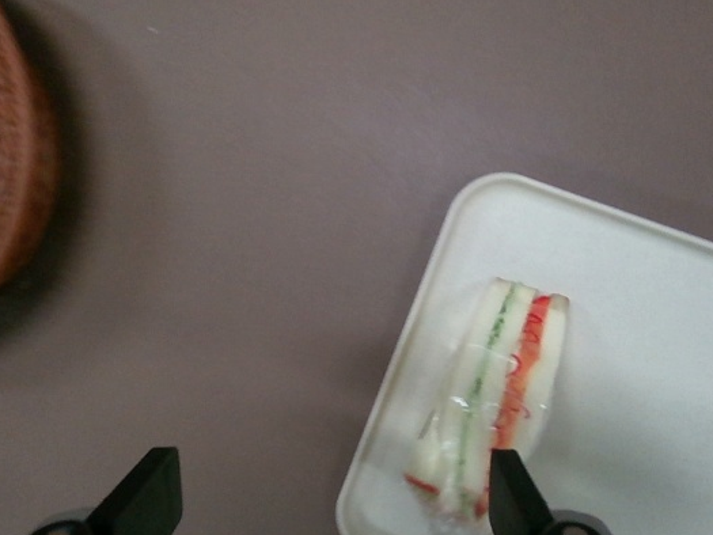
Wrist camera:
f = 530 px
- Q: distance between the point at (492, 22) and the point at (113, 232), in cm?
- 29.4cm
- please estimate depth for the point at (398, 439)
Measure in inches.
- 13.3in
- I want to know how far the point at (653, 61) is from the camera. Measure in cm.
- 30.3cm
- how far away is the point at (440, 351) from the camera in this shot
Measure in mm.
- 330mm
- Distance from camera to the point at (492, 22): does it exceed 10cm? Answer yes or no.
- yes
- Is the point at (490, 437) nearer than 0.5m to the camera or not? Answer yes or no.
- yes
